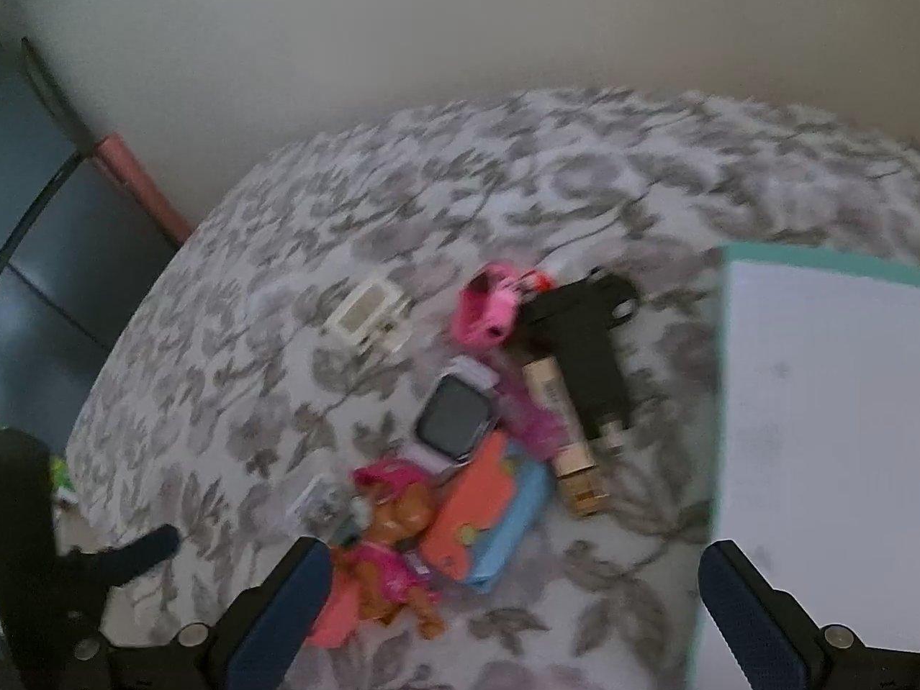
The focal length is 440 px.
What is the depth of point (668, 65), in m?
0.36
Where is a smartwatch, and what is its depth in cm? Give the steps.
Location: (458, 415)
Edges: (429, 472), (484, 365)
Apparent size = sqrt((484 - 429)^2 + (472 - 365)^2) = 120 px
Physical size: about 5.7 cm
Depth = focal length * physical size / apparent size = 440 * 5.7 / 120 = 20.9 cm
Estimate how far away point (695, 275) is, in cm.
24.3
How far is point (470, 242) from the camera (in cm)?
31.5
